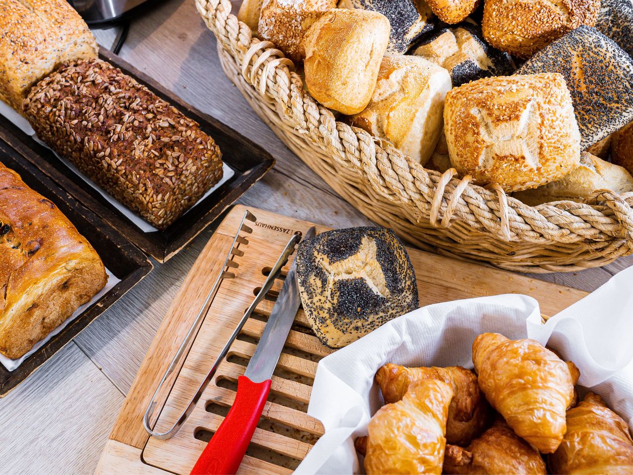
(1) At what distance from the camera does the metal tongs at pixel <200, 318> appear? A rough figure will do.
Solution: around 512mm
(2) From this vantage point, how far off is the seeded bread loaf at pixel <124, 139>? A rough figure will do.
Solution: around 544mm
(3) How far does the camera sit from the croissant at pixel <526, 386>? A rough figure will do.
Solution: around 376mm
(4) Check: pixel <135, 38> nearer than 1000mm to camera? Reply YES or NO.
Solution: YES
(5) Checking: how far is pixel <418, 145> from my camera right now? A rough figure will do.
Solution: around 493mm
